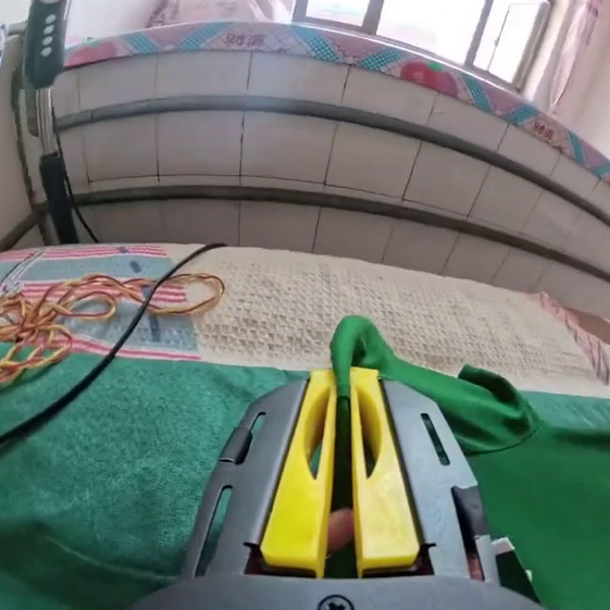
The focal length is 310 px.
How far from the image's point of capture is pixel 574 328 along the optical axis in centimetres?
40.9

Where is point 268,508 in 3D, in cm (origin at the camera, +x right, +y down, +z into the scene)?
(-1.0, 4.8, 6.3)

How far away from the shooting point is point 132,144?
738 millimetres

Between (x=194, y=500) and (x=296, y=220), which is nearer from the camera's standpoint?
(x=194, y=500)

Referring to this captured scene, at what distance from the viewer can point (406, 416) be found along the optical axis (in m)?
0.09

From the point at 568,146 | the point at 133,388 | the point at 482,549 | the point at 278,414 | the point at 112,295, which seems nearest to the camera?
the point at 482,549

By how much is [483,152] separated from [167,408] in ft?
3.11

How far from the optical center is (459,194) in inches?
32.82

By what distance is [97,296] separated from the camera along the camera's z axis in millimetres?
315

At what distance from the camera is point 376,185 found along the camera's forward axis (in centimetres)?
83.5

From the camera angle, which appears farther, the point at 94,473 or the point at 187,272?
the point at 187,272

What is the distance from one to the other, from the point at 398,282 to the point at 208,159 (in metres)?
0.65

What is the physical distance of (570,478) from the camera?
0.18 metres

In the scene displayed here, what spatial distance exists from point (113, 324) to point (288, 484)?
0.30 meters

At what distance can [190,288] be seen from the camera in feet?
1.14

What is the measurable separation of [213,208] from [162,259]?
52.3 cm

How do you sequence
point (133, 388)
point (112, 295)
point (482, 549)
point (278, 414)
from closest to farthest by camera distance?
point (482, 549) → point (278, 414) → point (133, 388) → point (112, 295)

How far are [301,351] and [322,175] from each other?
666 millimetres

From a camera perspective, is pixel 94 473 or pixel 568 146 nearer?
pixel 94 473

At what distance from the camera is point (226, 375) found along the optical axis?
0.25 metres

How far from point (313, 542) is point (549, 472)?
26.3 centimetres

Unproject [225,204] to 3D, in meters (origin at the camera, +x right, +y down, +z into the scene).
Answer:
(-0.226, -0.288, 0.860)

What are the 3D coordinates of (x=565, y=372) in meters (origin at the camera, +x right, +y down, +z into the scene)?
(0.362, 0.075, 0.320)
